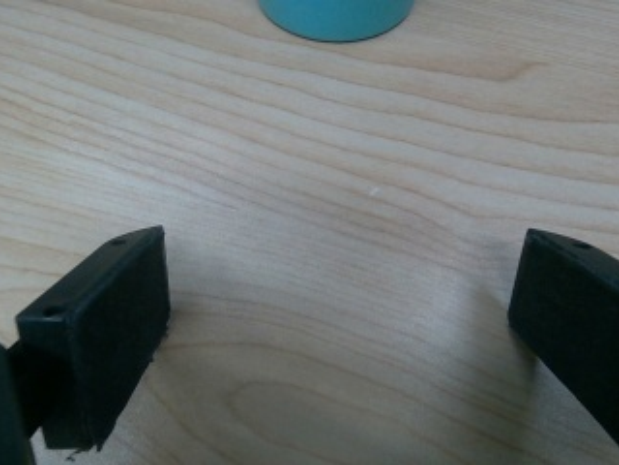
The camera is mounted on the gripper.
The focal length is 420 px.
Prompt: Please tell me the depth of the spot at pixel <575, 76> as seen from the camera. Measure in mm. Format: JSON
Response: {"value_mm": 137}

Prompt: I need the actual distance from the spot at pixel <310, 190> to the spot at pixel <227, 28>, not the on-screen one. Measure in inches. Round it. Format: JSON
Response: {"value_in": 3}

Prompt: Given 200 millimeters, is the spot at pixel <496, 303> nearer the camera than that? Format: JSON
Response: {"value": true}

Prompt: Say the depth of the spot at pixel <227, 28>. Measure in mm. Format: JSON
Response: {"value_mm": 147}

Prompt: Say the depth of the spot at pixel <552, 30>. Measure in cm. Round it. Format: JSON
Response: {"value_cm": 15}

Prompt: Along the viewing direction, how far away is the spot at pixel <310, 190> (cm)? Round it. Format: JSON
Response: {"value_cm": 12}

